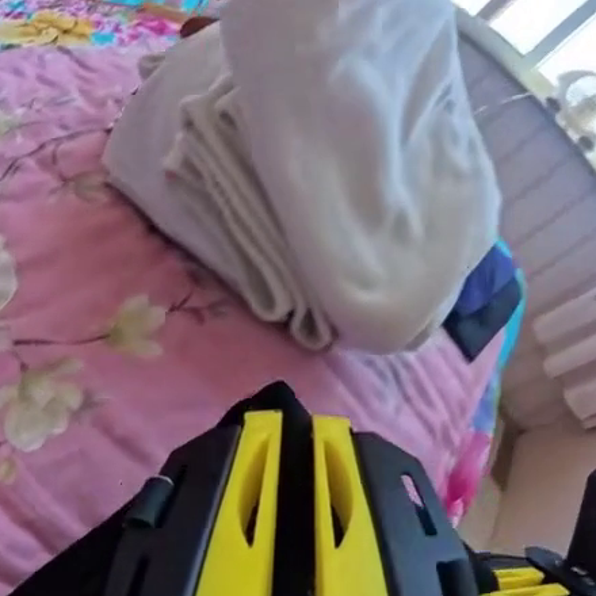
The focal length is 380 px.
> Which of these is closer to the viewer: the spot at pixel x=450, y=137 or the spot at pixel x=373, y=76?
the spot at pixel x=373, y=76
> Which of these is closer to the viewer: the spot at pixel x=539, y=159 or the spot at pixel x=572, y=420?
the spot at pixel x=539, y=159
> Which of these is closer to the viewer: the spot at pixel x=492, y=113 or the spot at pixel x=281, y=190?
the spot at pixel x=281, y=190
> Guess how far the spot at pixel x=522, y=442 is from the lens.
approximately 1.65 metres
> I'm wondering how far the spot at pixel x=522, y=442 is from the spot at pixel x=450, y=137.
approximately 1.84 metres
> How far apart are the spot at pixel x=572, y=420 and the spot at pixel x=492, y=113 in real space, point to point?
approximately 1.38 metres
